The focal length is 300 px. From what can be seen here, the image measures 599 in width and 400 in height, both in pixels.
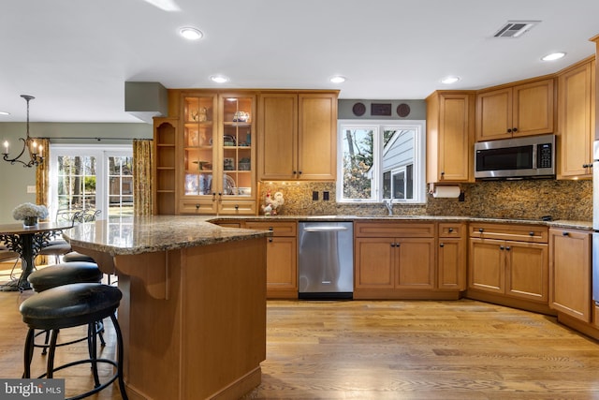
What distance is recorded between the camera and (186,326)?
1.49 meters

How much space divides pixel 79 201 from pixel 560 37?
6849 mm

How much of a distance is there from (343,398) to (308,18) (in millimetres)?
2548

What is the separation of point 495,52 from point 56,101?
5335 mm

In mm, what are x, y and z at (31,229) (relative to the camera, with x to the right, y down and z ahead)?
(-3207, 347, 3637)

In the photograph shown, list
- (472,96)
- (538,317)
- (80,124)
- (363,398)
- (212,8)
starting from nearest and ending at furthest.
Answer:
(363,398) → (212,8) → (538,317) → (472,96) → (80,124)

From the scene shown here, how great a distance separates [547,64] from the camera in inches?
117

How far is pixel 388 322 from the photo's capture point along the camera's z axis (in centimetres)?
286

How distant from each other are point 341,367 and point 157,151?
322 cm

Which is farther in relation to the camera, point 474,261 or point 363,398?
point 474,261

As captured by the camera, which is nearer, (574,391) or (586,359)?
(574,391)

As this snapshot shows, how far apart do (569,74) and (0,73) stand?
5896mm

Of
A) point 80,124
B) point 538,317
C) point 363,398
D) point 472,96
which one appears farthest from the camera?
point 80,124

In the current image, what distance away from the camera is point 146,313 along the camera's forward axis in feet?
5.22

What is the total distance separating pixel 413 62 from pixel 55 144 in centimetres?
583

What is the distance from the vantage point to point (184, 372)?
1494 mm

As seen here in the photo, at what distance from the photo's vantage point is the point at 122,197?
5422mm

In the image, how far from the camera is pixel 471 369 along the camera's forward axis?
207 centimetres

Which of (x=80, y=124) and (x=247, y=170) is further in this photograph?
(x=80, y=124)

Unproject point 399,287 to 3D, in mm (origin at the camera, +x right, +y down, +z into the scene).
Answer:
(1148, 1002, 3502)

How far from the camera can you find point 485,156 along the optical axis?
3.60 metres

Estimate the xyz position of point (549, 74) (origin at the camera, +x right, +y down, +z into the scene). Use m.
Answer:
(2.63, -1.32, 3.19)

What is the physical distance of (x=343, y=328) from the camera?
2.72 m
